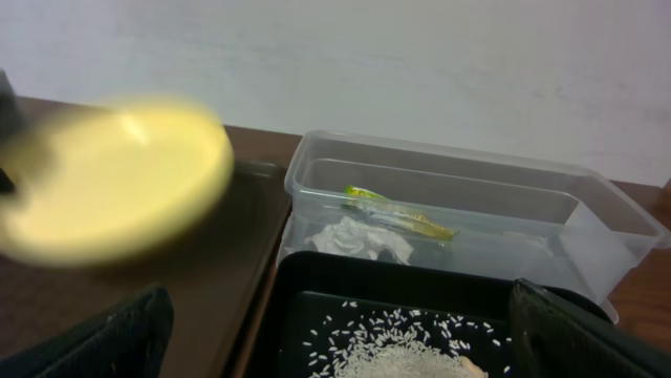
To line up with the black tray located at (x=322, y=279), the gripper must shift left.
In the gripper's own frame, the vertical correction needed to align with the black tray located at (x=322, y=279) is 130 mm down.
